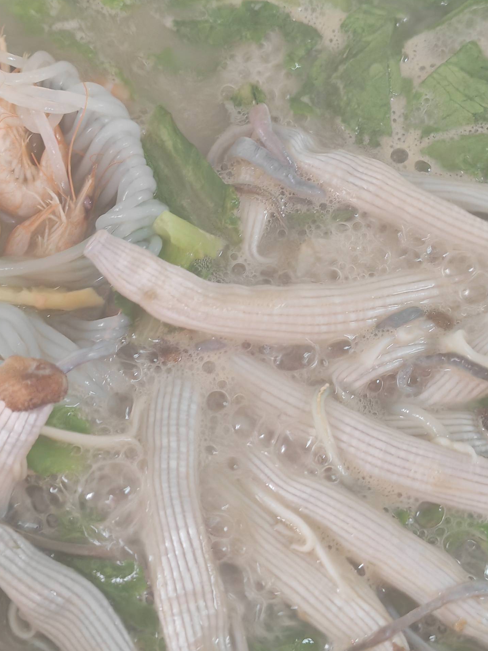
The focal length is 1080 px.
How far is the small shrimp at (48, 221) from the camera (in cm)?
30.8
